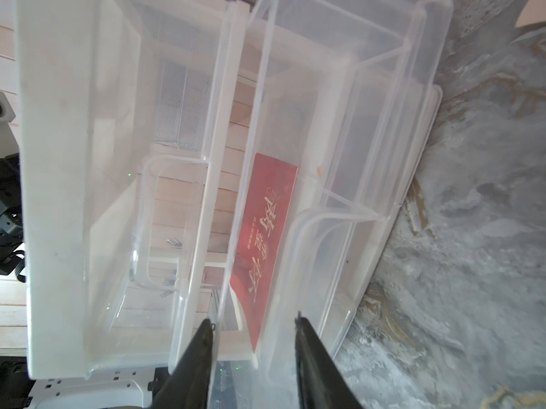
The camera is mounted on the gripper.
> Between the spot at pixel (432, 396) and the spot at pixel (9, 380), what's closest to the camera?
spot at pixel (432, 396)
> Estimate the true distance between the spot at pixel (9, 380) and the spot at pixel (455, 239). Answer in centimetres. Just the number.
61.0
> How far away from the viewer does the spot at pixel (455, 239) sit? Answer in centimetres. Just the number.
14.2
